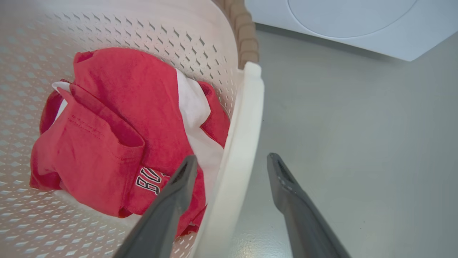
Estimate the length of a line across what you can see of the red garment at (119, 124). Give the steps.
Actual size ~ 15.9 cm
Edges: (90, 206), (146, 54)
Apparent size = sqrt((146 - 90)**2 + (206 - 54)**2) = 162 px
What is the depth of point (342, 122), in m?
0.22
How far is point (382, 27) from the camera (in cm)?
15.6
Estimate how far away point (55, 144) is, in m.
0.17
